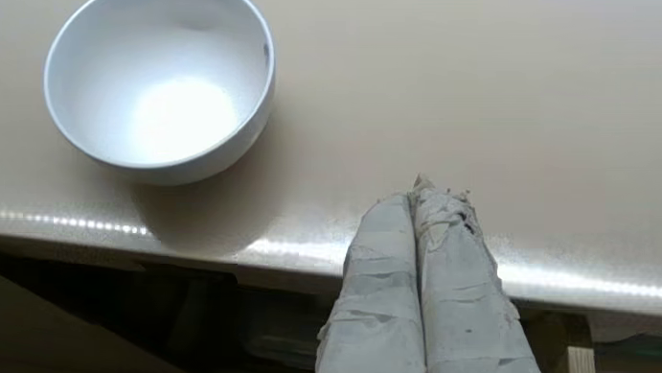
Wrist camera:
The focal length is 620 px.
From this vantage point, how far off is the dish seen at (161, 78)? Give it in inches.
14.0 inches
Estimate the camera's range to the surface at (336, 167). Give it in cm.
33.0 centimetres
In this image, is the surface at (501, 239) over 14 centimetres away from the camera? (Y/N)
Y
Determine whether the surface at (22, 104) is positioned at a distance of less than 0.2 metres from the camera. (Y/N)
N
